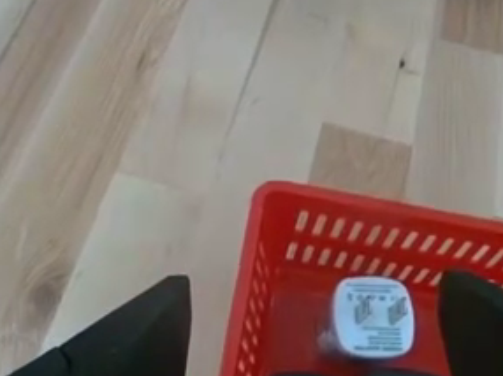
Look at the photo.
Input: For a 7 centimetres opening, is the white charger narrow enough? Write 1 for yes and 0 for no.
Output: 1
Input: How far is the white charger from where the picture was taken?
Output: 21.0 centimetres.
